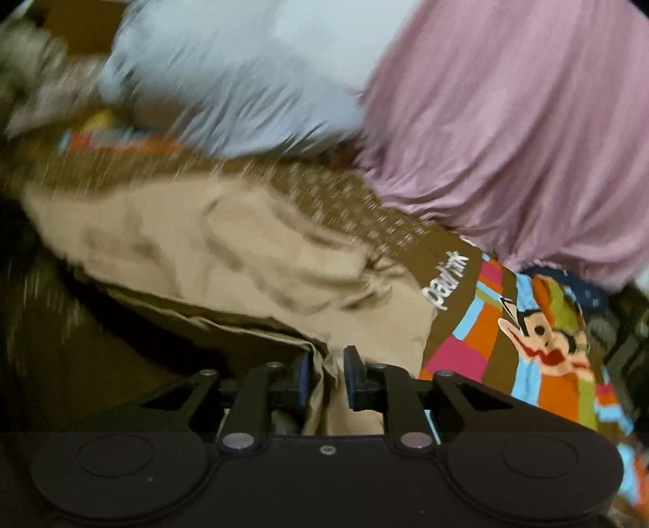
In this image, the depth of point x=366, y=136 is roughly 1.422 meters.
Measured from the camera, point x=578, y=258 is 1.100 meters away.
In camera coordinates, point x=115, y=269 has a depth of 0.279 meters.
